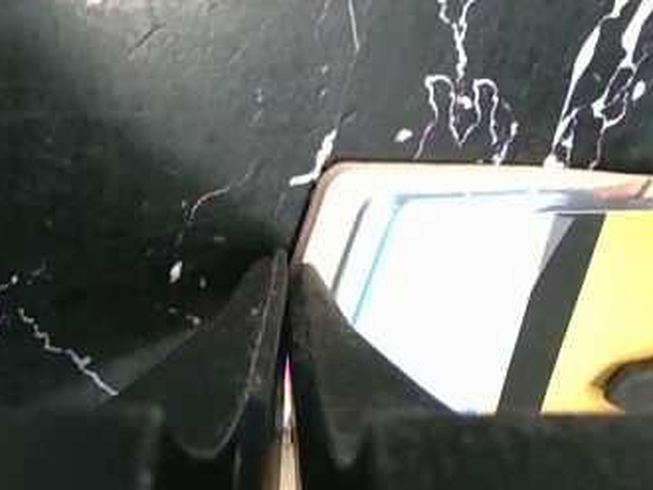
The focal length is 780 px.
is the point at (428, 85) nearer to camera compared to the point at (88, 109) No.
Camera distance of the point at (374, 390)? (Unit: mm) 86
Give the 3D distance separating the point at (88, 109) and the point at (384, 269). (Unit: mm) 74
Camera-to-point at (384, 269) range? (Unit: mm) 162
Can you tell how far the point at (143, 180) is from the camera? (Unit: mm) 122
